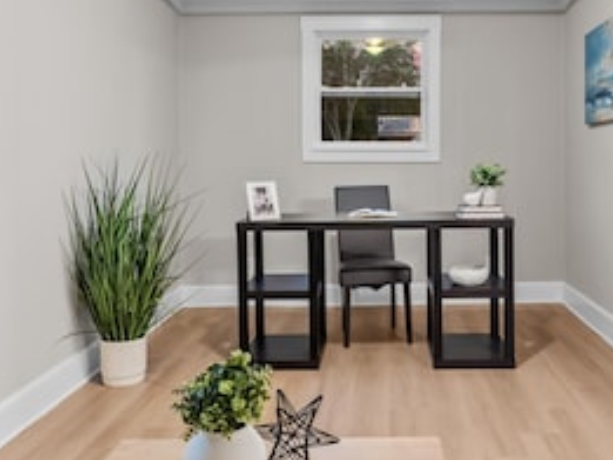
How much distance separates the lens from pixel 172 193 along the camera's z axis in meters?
5.34

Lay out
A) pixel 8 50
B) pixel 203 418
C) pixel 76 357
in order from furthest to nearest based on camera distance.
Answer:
pixel 76 357
pixel 8 50
pixel 203 418

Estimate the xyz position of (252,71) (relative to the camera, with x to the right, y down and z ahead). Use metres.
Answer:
(-0.41, -1.22, 5.46)

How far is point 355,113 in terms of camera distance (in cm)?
553

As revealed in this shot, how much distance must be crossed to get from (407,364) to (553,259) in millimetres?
2016

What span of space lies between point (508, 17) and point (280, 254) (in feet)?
8.22

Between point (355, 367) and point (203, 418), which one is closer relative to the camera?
point (203, 418)

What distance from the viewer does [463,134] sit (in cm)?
539

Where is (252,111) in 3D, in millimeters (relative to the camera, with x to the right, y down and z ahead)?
(-405, -920, 5493)

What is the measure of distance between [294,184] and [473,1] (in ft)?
6.34

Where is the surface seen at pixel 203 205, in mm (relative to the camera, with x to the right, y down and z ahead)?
(-776, -208, 5599)

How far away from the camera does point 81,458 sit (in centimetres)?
287

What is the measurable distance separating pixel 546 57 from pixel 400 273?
7.12ft

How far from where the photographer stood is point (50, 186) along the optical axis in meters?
3.40

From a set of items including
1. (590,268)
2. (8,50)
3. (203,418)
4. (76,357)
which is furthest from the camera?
(590,268)

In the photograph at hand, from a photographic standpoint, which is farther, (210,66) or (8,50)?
(210,66)

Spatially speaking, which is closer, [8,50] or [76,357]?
[8,50]

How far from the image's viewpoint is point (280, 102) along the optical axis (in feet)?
18.0

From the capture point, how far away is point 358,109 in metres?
5.53

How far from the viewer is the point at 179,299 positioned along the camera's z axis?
5467 millimetres

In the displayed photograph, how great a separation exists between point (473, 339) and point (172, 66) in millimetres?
2880

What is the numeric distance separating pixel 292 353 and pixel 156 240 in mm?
991

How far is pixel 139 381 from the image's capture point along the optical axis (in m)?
3.78
